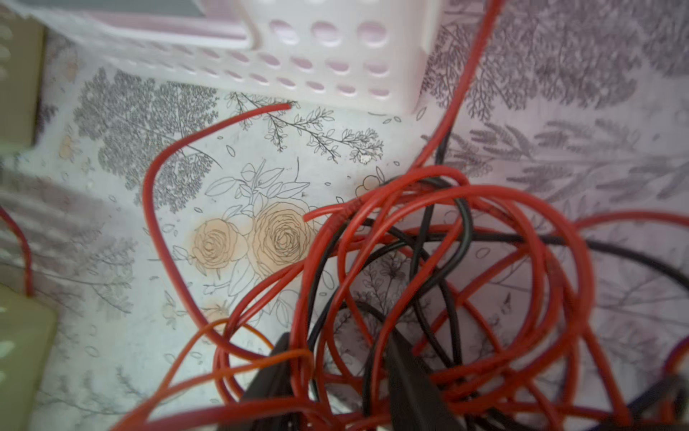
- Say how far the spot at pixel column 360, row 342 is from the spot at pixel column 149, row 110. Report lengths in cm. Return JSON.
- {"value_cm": 19}
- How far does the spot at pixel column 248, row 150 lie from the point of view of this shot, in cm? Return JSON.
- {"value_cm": 14}
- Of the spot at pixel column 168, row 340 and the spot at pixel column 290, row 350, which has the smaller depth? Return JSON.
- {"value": "spot at pixel column 290, row 350"}
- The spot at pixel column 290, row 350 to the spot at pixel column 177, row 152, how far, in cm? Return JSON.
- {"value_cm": 13}
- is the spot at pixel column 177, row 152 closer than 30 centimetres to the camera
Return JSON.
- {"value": true}
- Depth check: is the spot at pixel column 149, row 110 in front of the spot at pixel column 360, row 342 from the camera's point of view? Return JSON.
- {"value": false}
